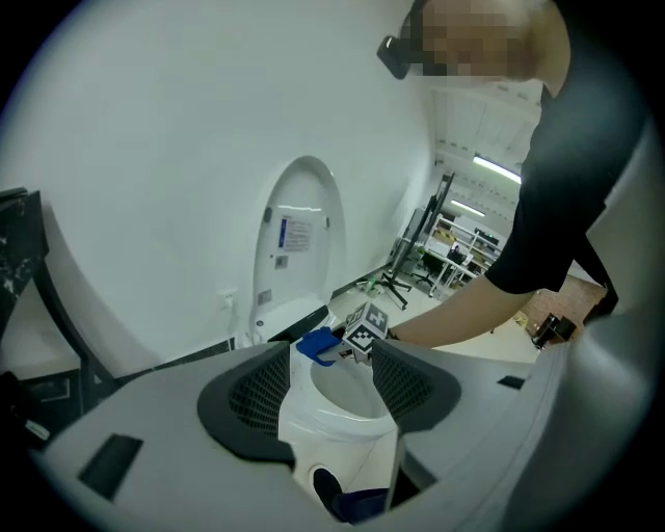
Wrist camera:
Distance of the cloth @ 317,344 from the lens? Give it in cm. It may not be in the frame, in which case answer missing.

40.2 cm

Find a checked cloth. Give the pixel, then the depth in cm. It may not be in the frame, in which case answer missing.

missing

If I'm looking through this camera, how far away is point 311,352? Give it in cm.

40.5 cm

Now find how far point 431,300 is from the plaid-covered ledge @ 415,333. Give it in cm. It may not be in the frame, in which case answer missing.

missing

